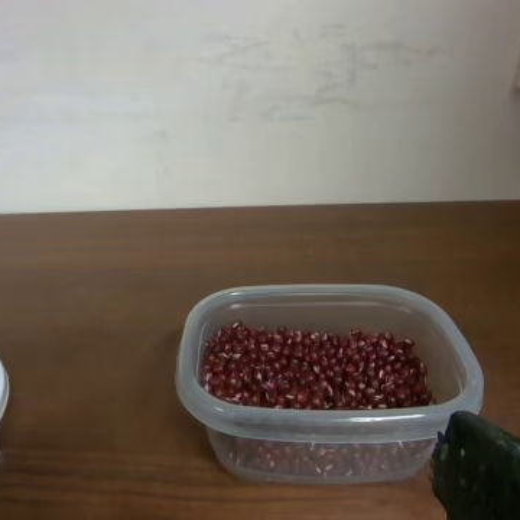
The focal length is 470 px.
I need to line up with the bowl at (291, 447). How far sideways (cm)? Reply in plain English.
The left-right offset of the bowl at (291, 447) with respect to the end effector is 3.6 cm right.
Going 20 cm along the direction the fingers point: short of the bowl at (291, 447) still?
No.
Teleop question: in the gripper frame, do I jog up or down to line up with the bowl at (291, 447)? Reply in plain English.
In the gripper's own frame, the vertical direction toward the bowl at (291, 447) is down.
